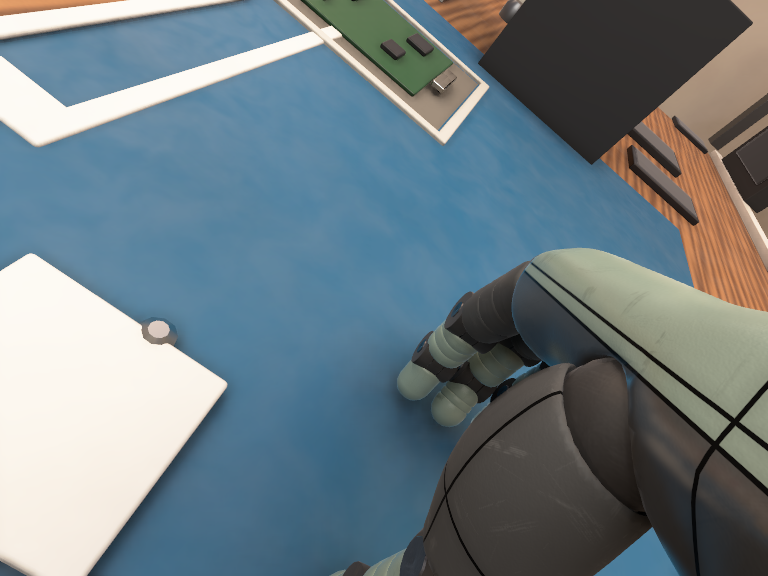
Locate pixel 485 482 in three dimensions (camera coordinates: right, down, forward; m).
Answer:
(0.020, 0.038, 0.091)

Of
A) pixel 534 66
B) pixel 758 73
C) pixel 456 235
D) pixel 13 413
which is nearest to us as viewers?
pixel 13 413

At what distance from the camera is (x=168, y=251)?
0.705 feet

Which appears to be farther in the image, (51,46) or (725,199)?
(725,199)

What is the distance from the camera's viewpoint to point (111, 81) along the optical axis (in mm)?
255

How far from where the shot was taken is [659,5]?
539mm

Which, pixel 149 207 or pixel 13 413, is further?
pixel 149 207

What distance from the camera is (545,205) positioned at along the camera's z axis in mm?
490

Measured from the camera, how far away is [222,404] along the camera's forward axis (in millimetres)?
189

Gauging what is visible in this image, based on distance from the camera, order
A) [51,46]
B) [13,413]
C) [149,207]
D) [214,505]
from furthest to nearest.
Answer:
[51,46] > [149,207] > [214,505] > [13,413]

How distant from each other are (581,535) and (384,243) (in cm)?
23.8

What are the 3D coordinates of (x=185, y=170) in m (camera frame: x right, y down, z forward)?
(-0.107, -0.064, 0.248)

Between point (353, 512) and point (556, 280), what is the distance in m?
0.133

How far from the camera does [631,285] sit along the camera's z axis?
9.9 cm

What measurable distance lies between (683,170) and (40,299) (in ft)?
4.093

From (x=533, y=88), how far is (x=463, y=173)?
301mm

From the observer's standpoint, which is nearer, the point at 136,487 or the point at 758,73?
the point at 136,487

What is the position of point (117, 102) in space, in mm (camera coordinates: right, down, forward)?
(-143, -100, 246)

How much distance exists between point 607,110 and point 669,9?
0.124 m

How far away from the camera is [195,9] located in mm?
340

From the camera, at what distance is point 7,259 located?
17.6 cm

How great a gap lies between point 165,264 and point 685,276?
2.112 ft

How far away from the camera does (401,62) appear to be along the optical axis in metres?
0.483
